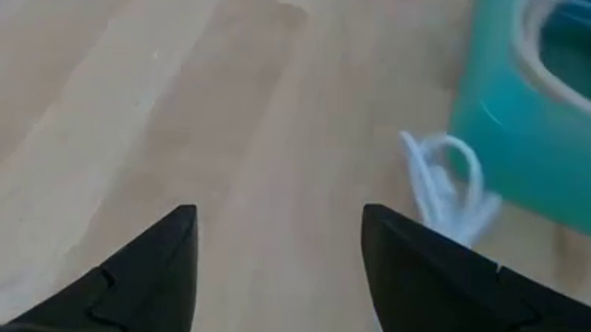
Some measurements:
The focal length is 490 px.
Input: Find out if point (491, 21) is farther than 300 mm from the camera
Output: nope
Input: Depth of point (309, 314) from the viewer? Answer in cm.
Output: approximately 19.2 cm
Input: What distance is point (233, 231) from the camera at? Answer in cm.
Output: approximately 20.2 cm
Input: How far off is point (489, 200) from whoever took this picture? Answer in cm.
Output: approximately 21.0 cm
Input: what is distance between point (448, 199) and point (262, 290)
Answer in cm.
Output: approximately 8.4 cm
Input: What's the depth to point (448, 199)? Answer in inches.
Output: approximately 8.2 in
